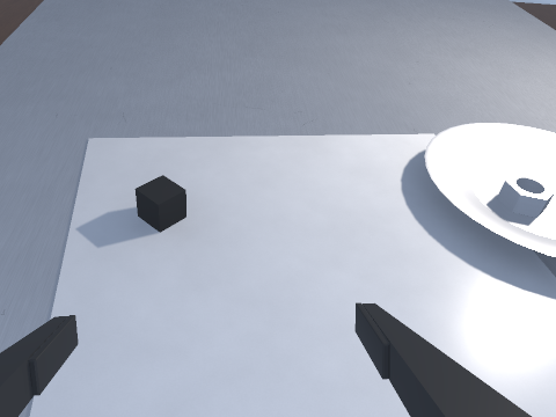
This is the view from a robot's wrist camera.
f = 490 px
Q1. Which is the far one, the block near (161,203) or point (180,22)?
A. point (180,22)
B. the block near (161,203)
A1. A. point (180,22)

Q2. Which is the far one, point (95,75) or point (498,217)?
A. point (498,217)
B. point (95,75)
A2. B. point (95,75)

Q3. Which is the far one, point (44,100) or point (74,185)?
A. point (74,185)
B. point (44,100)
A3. B. point (44,100)

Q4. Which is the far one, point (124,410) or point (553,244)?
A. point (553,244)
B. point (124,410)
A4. A. point (553,244)

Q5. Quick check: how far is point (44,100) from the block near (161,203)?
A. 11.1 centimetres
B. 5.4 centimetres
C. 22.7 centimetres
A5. C. 22.7 centimetres

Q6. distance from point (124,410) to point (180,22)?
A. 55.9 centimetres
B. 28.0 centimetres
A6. A. 55.9 centimetres

